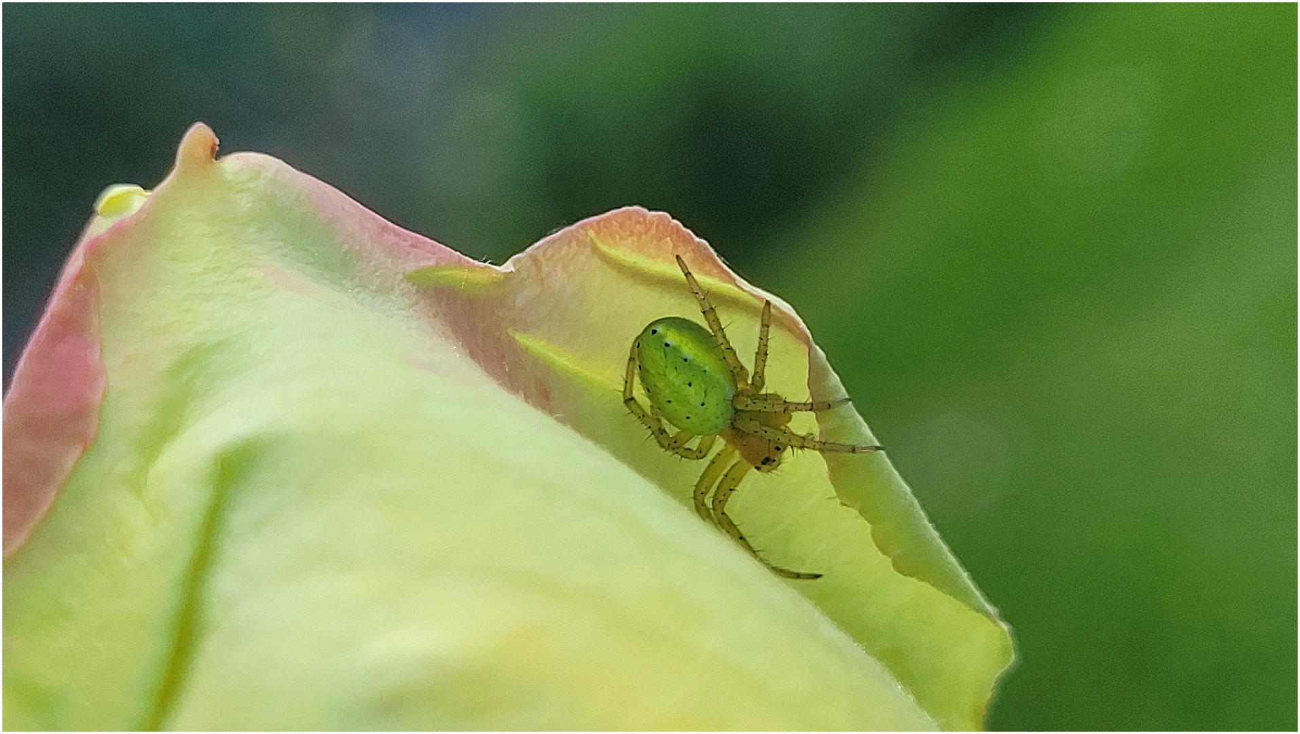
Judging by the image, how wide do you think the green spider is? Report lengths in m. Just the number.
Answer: 0.007
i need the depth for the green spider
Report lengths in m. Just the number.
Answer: 0.060
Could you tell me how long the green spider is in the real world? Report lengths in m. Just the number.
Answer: 0.013
